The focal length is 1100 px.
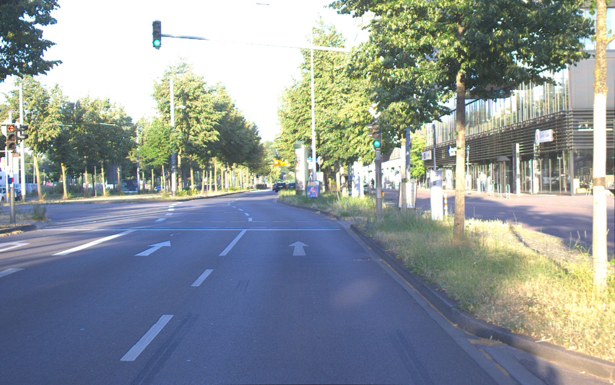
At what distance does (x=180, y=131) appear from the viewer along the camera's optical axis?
77.0 metres

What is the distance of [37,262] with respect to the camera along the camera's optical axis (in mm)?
18777

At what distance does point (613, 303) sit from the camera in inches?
429

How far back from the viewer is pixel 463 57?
761 inches

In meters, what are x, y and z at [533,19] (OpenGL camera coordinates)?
(4.02, 2.96, -19.36)

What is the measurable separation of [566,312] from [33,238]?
57.3 feet

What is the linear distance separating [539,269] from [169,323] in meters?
5.96

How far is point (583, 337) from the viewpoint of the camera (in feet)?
29.6

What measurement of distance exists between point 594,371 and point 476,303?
309cm

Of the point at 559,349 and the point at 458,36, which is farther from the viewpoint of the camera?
the point at 458,36

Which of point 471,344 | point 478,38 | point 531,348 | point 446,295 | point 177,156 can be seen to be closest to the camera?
point 531,348

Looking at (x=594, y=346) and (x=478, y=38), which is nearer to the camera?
(x=594, y=346)

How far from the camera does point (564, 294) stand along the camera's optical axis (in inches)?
476

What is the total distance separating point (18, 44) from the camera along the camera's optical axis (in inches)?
1256

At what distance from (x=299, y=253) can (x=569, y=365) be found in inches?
495

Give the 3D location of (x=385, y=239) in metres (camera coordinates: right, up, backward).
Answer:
(1.68, -1.07, -23.04)

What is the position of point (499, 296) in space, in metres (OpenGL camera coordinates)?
(2.08, -1.15, -11.76)

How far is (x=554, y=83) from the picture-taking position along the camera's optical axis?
790 inches

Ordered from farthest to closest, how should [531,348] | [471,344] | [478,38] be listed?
1. [478,38]
2. [471,344]
3. [531,348]

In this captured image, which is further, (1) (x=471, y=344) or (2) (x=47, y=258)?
(2) (x=47, y=258)

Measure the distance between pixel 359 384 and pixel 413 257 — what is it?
9.84 metres

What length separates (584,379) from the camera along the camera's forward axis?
810 cm

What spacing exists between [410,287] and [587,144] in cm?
5134
